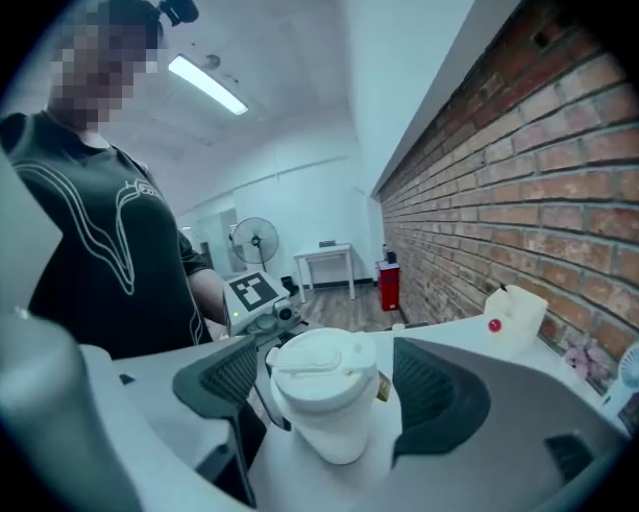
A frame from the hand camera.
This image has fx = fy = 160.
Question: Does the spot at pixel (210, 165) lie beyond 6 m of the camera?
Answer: No

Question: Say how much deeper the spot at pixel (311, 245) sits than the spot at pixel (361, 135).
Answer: 1.0 m

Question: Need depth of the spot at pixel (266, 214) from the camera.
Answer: 2.7 m

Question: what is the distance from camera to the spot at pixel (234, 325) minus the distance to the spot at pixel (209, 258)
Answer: -3.0 m

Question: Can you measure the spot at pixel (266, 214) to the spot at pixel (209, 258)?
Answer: 1.8 m

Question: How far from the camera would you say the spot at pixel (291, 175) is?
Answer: 2.5 m

